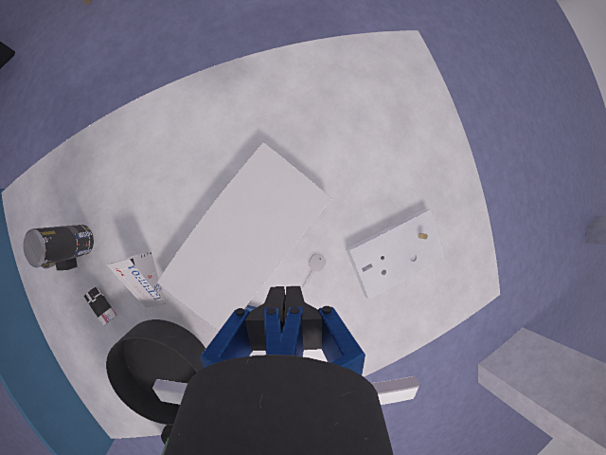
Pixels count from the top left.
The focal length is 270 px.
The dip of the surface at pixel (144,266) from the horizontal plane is 90°.
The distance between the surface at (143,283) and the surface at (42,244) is 164 millimeters.
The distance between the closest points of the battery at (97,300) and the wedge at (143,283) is 60 millimeters.
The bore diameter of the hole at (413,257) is 14 millimeters.
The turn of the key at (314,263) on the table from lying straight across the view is 61°.
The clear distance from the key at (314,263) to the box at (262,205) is 38 millimeters.
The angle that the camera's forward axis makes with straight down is 9°.
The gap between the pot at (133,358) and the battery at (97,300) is 34 millimeters.
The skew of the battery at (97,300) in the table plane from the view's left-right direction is 56°.
